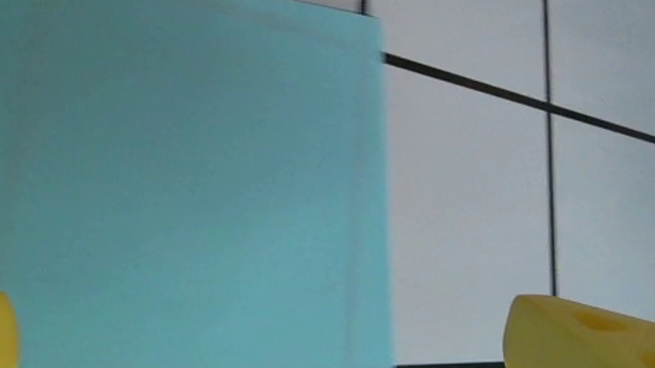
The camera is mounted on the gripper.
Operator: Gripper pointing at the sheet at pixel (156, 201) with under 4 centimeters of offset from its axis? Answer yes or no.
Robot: yes
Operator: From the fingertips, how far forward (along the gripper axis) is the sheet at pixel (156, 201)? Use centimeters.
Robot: 5.0
